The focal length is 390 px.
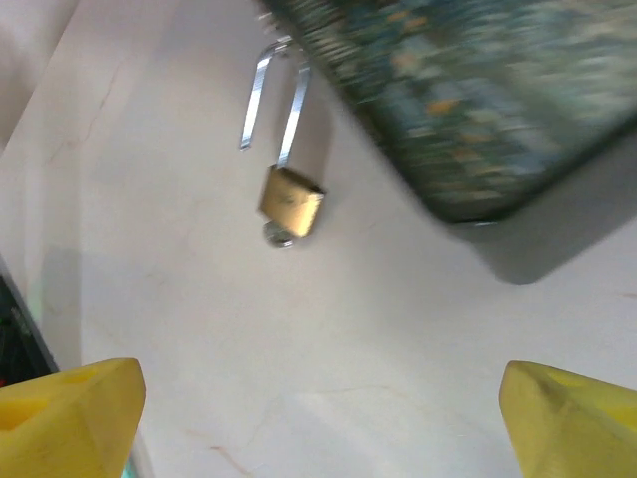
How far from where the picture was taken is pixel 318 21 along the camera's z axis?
112mm

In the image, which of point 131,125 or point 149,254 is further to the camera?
point 131,125

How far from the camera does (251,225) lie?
225mm

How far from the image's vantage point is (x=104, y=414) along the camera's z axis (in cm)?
7.9

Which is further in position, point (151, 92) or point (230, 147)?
point (151, 92)

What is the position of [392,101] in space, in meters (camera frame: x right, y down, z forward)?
(0.017, -0.032, 0.090)

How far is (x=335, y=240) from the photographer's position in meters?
0.19

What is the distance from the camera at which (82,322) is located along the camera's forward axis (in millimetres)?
294

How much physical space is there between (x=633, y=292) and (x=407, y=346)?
0.256 ft

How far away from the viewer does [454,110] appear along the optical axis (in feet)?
0.27

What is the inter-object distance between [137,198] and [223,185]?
0.308ft

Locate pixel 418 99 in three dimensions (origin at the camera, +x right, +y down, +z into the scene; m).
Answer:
(0.022, -0.031, 0.087)

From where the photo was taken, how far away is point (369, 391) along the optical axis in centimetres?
16.3

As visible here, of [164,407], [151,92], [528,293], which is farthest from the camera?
[151,92]

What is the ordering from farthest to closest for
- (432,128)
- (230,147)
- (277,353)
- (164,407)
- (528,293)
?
(230,147) → (164,407) → (277,353) → (528,293) → (432,128)

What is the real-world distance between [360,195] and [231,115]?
4.86 inches

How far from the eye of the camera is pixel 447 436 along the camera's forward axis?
143 mm

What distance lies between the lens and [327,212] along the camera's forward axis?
198mm

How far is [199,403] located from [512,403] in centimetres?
17.1

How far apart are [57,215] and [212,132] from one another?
0.21 metres

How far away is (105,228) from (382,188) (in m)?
0.24

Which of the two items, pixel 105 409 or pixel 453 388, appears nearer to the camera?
pixel 105 409

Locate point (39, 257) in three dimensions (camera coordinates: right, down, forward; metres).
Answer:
(-0.263, 0.017, 0.364)
